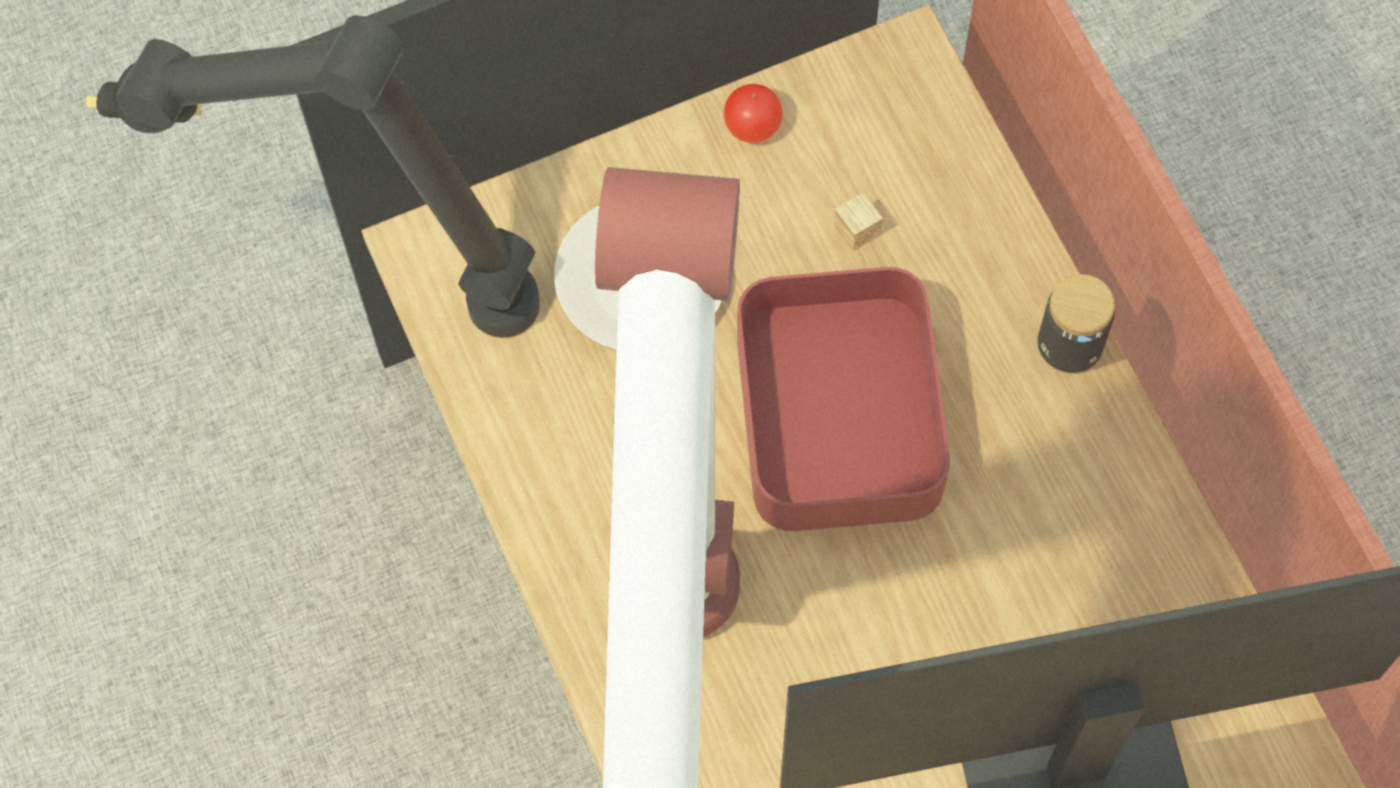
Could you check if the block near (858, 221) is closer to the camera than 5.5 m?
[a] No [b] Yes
b
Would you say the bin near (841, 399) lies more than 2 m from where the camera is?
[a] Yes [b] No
a
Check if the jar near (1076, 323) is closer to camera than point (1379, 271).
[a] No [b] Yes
b
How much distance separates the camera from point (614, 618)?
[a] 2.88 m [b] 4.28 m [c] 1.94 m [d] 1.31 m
c
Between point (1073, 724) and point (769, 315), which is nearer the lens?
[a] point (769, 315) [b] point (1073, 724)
b
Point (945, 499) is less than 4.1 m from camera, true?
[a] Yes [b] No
a
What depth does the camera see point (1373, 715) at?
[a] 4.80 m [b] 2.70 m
b
